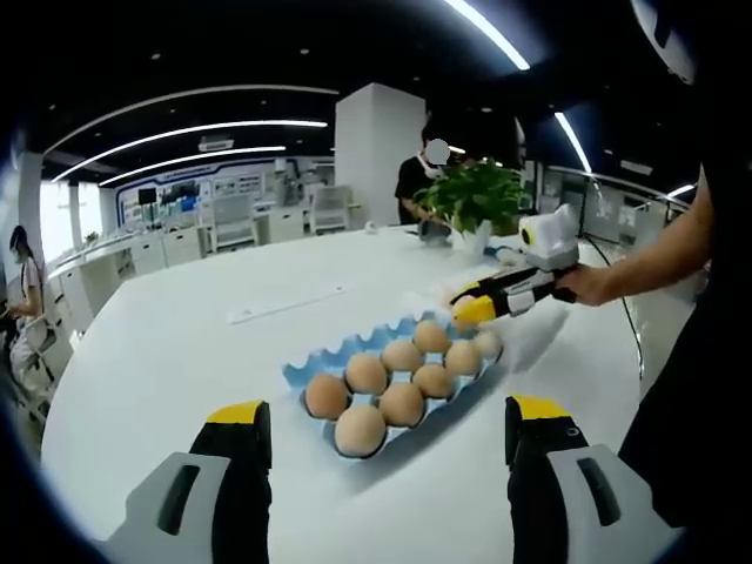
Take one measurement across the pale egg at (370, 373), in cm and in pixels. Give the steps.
Actual size: about 4.0 cm
Endpoints: (346, 373), (387, 373)
Size in pixels = 387 - 346 = 41 px
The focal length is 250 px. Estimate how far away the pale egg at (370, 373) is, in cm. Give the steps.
Distance = focal length * actual size / size in pixels = 250 * 4.0 / 41 = 24.4 cm
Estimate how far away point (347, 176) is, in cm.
343.2
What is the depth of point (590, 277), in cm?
24.2
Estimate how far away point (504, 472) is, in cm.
15.5
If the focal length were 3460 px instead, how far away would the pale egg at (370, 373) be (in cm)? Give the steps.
Distance = focal length * actual size / size in pixels = 3460 * 4.0 / 41 = 337.6 cm
